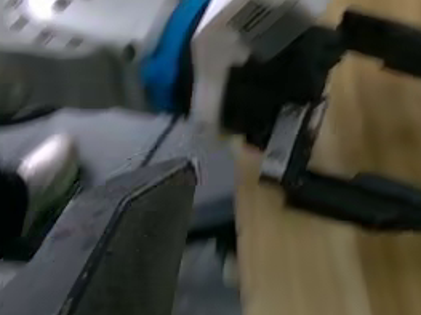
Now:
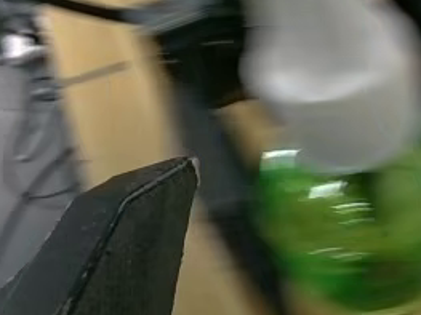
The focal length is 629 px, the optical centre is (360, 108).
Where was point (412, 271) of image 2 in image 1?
moved
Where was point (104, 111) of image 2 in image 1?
hidden
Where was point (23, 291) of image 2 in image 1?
on the gripper
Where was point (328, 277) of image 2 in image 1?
moved
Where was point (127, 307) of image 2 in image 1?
on the gripper
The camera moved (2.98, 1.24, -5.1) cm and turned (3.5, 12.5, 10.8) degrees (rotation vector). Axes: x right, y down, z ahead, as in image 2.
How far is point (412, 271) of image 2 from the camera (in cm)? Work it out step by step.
In image 1: it moved, so can't triangulate
Depth ≈ 12.9 cm
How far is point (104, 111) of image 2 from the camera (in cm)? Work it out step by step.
In image 1: hidden, so can't triangulate
Depth ≈ 42.9 cm
